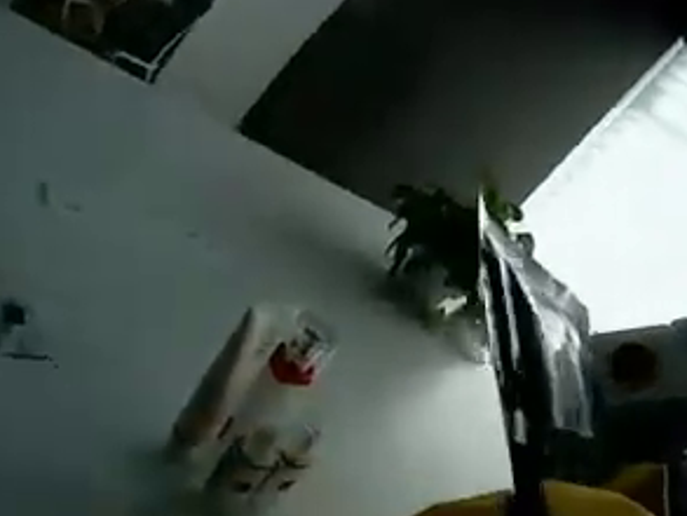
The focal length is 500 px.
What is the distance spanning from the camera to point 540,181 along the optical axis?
252.7 centimetres

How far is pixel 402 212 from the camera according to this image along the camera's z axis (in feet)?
3.935

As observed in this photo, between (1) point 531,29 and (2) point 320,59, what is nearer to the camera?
(1) point 531,29

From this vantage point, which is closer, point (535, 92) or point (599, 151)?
point (599, 151)

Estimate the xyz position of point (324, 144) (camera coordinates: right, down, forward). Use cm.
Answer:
(-15.8, -79.6, 348.6)

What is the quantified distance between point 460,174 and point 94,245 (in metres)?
2.536

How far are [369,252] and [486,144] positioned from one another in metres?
1.799

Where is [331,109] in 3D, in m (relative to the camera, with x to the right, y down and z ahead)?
(-0.127, -1.071, 3.533)

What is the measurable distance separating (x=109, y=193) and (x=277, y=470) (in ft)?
1.537

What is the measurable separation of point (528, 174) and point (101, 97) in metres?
2.306

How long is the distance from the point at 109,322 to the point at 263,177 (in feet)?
2.444

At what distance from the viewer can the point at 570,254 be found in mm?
2377

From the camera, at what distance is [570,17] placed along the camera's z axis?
2.636 metres

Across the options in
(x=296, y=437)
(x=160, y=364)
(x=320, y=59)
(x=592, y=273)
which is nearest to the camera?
(x=296, y=437)

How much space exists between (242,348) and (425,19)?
136.61 inches

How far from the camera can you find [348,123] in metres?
3.412

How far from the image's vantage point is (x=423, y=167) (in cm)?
298.6

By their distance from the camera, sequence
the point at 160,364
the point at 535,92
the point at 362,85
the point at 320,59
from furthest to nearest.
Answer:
the point at 320,59 → the point at 362,85 → the point at 535,92 → the point at 160,364

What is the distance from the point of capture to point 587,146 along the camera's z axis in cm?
243.6

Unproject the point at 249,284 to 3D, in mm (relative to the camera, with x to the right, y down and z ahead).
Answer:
(-144, 39, 740)

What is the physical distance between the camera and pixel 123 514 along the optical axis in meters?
0.314

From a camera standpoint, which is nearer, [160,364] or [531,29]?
[160,364]

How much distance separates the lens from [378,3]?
3.578m
